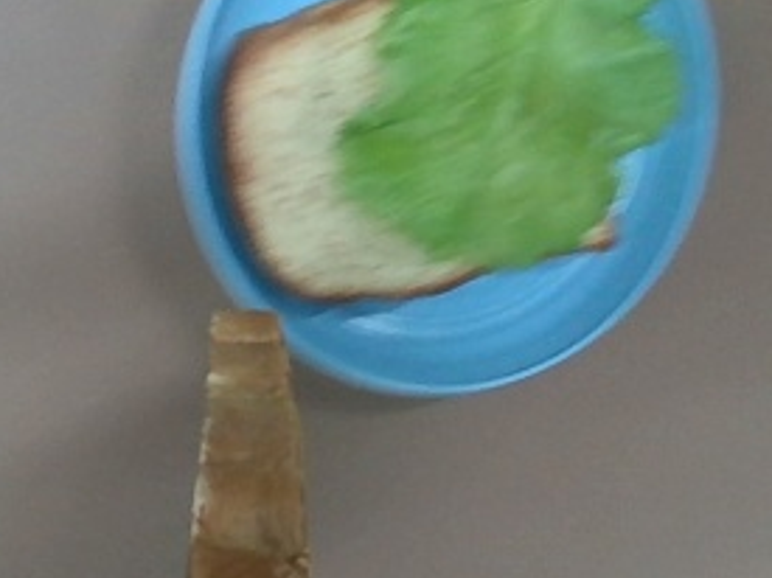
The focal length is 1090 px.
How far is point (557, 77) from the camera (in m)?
0.375
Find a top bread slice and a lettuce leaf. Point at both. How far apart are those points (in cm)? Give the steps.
Top bread slice: at (304, 71), depth ≈ 36.9 cm
Lettuce leaf: at (529, 77), depth ≈ 37.3 cm
Gap in the image plane ≈ 7.7 cm
Depth gap = 37.3 − 36.9 = 0.4 cm
Straight-line distance = √(gap in the image plane² + depth gap²) = √(7.7² + 0.4²) = 7.7 cm
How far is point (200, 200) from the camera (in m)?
0.370
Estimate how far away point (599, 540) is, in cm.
47.0
